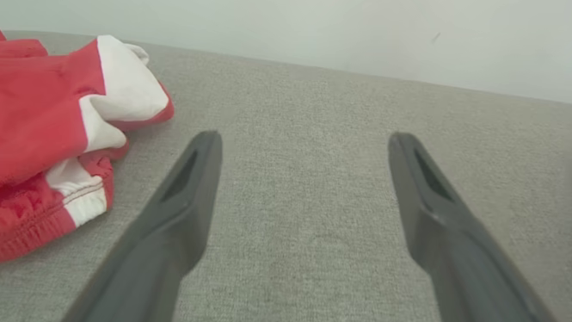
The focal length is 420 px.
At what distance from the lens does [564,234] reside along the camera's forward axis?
27.0 cm

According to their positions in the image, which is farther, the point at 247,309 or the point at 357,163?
the point at 357,163

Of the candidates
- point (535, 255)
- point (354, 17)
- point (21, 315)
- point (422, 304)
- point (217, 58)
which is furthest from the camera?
point (354, 17)

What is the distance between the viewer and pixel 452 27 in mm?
591

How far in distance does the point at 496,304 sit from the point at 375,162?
0.765 feet

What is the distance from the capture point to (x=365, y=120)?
34.4 cm

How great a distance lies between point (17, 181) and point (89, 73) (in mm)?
104

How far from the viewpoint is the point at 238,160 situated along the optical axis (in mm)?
275

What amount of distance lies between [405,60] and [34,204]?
1.795 ft

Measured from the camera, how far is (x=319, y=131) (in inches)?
12.45

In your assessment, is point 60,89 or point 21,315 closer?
point 21,315

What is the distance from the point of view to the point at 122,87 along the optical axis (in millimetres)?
261

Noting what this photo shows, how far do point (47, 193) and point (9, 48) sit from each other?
190 millimetres

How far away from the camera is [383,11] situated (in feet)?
1.88

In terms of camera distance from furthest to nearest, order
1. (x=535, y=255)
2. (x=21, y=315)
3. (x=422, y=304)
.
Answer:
(x=535, y=255) > (x=422, y=304) > (x=21, y=315)

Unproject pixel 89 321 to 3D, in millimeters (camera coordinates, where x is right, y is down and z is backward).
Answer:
(-30, 25, -65)

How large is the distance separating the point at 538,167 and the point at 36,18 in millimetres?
624

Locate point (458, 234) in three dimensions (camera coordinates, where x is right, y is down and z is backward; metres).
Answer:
(0.032, 0.013, -0.078)

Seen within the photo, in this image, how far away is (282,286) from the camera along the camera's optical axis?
21.0cm

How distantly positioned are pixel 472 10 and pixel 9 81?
1.866ft

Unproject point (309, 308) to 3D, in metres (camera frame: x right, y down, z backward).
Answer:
(0.011, 0.070, -0.203)

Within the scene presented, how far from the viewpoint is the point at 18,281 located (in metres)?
0.19
